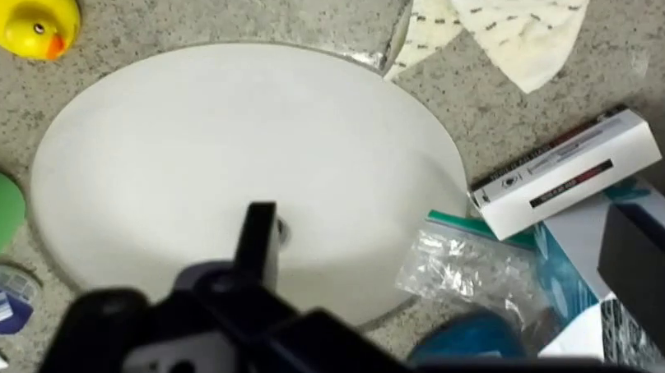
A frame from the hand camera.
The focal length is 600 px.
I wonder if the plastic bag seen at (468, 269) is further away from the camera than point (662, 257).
yes
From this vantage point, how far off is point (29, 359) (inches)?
27.9
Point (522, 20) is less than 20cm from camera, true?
no
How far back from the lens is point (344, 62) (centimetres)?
52.1
